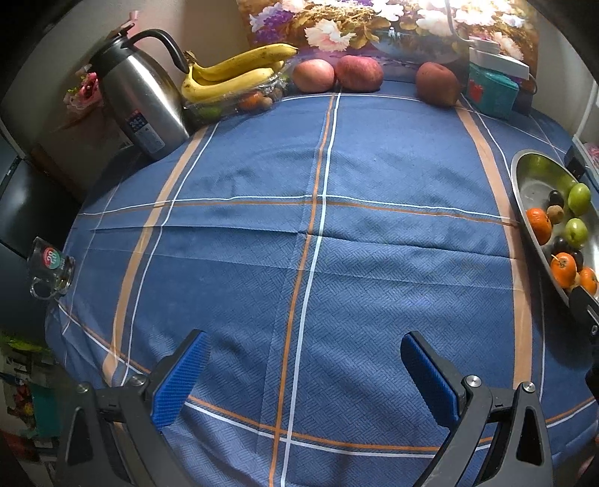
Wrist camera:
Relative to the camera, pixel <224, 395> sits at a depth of 163 mm.
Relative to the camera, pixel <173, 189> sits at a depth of 281 mm.
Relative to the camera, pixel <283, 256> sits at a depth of 203 mm.
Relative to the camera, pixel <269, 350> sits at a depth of 173 mm.
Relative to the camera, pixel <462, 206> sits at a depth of 187 mm.
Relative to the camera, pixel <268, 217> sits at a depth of 223 mm.
